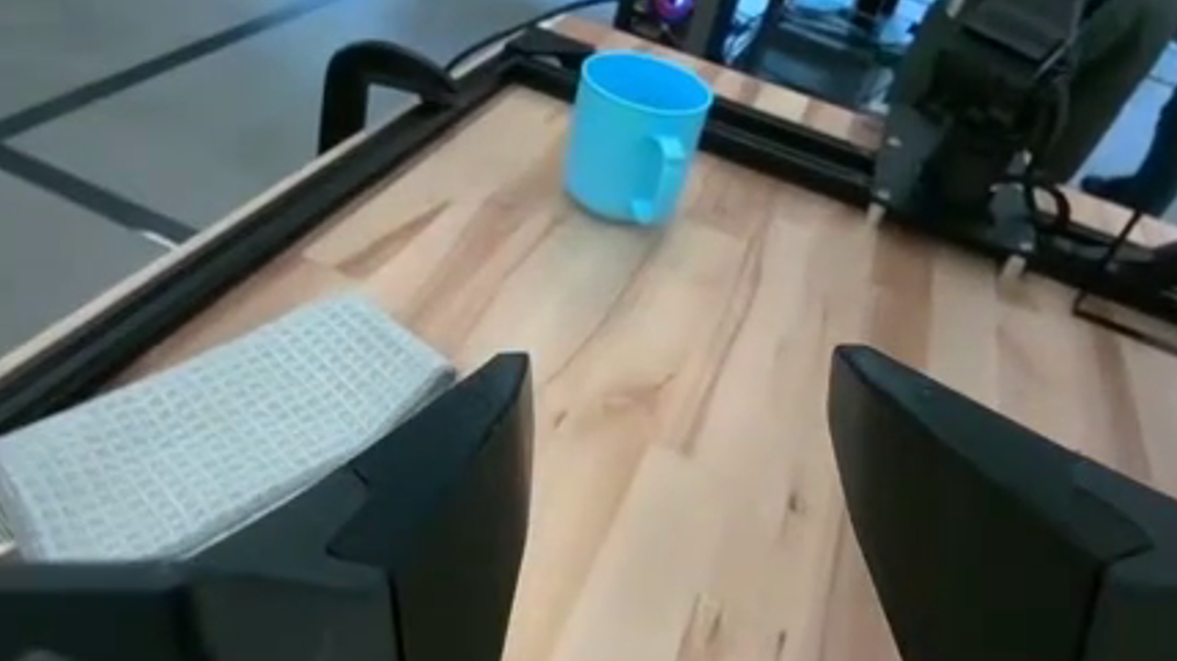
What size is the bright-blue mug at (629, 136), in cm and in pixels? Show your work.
True span ≈ 11.4 cm
Edges: (603, 216), (656, 57)
Span in pixels = sqrt((656 - 603)^2 + (216 - 57)^2) = 168 px
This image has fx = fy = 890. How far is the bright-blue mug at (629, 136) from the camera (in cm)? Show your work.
Depth = focal length * true span / span in pixels = 890 * 11.4 / 168 = 60.4 cm
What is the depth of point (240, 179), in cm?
201.6
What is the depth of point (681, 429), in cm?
44.6
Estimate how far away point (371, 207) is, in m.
0.55
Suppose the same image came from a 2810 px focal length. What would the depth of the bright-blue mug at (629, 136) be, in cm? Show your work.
Depth = focal length * true span / span in pixels = 2810 * 11.4 / 168 = 190.7 cm
